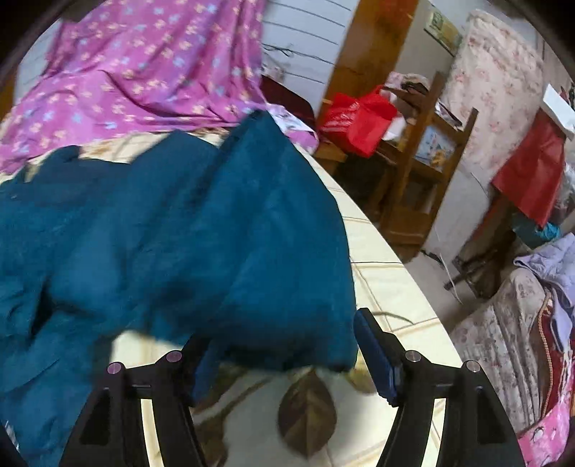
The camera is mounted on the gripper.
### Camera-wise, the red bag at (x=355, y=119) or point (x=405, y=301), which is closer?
point (x=405, y=301)

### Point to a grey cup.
I don't see any grey cup in this image.

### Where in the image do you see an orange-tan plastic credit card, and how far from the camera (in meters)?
I can't tell, because I don't see any orange-tan plastic credit card.

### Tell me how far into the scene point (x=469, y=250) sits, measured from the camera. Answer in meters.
1.073 m

